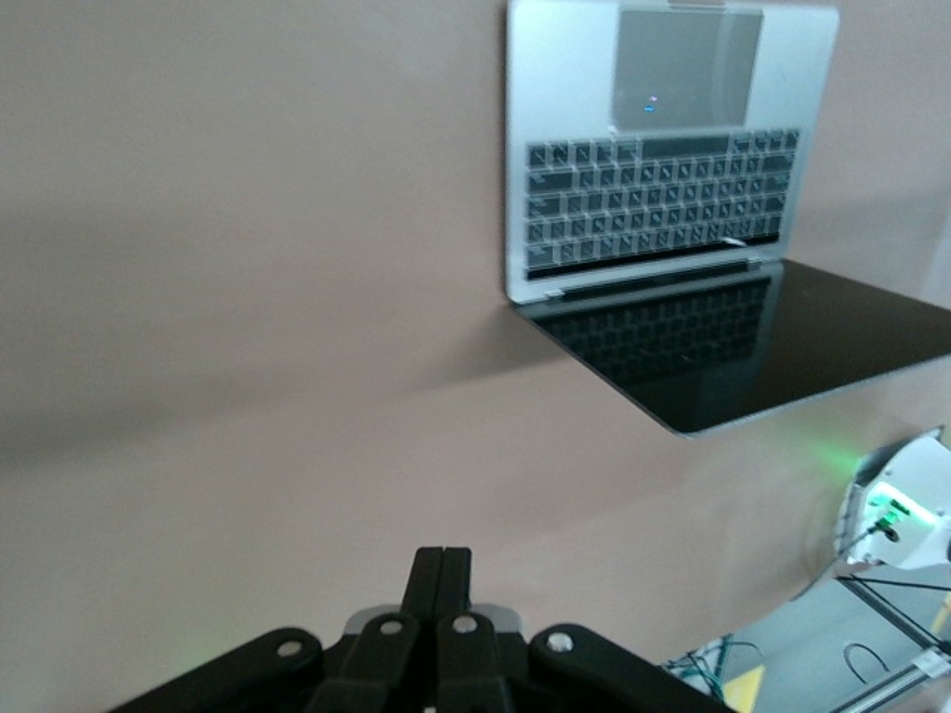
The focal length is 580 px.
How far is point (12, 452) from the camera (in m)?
0.358
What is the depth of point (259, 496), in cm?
44.2
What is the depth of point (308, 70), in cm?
33.9
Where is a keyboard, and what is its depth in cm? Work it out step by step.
Location: (612, 201)
Endpoints: (659, 138), (665, 255)
Size in pixels = √((665 - 659)² + (255 - 138)²) = 117 px
Actual size ≈ 9.8 cm
Depth = focal length · actual size / size in pixels = 580 · 9.8 / 117 = 48.6 cm
